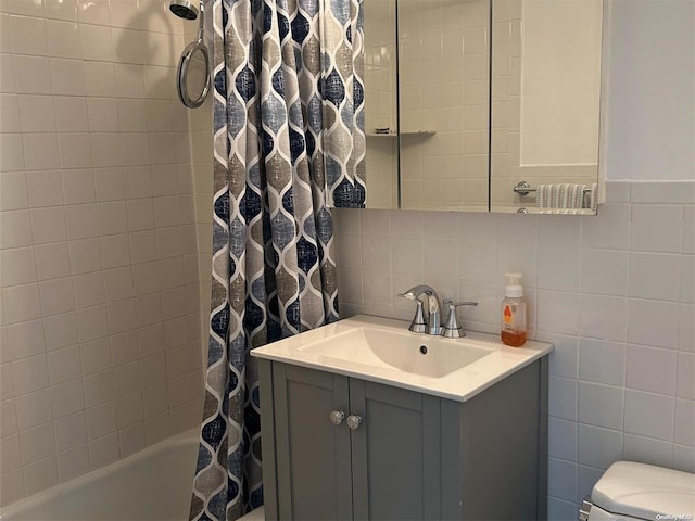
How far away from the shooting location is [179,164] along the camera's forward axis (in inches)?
93.2

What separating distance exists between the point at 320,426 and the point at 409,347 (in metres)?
0.34

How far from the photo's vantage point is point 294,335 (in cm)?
191

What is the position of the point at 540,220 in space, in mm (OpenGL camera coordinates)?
(457, 94, -1703)

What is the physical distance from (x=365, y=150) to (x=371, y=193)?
12 cm

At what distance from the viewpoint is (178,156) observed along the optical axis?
2.36m

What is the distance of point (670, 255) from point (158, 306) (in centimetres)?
154

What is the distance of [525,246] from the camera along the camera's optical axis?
5.69 ft

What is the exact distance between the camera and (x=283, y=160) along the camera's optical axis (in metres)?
1.92

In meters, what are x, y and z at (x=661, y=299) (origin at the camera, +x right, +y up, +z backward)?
(0.68, -0.08, -1.56)

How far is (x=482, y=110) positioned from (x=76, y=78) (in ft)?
3.80

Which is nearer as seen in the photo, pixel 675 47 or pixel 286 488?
pixel 675 47

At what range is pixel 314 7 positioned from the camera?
1932 mm

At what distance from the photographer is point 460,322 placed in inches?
73.2

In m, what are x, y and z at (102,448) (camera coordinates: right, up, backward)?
(-0.75, -0.58, -2.21)

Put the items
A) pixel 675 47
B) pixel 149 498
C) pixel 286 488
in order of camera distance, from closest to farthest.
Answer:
pixel 675 47
pixel 286 488
pixel 149 498

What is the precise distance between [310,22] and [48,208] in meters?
0.89

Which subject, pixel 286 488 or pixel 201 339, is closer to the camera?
pixel 286 488

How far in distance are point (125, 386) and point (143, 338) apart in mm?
161

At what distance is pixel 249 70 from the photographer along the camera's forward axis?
191 cm

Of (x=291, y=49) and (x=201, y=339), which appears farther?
(x=201, y=339)

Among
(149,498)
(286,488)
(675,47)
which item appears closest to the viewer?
(675,47)

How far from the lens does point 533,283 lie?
1740mm
